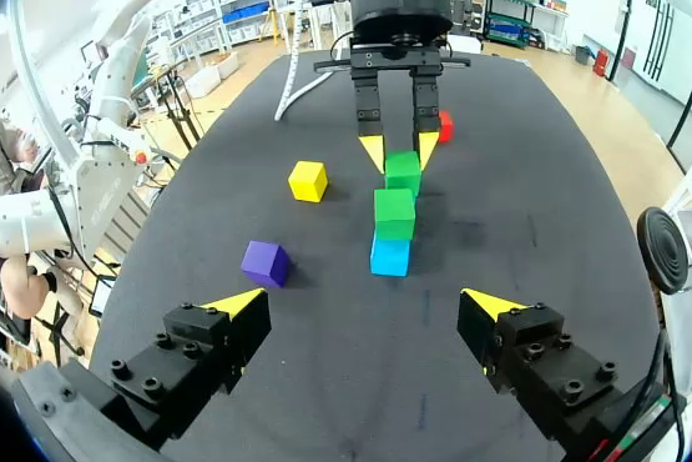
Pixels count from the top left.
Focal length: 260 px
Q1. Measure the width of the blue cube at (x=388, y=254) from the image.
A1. 31 millimeters.

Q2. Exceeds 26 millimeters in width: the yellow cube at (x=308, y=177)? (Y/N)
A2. Y.

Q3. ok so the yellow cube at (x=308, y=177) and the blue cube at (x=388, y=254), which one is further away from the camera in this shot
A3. The yellow cube.

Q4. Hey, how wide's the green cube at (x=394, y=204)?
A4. 29 millimeters.

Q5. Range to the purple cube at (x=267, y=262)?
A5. 202 millimeters.

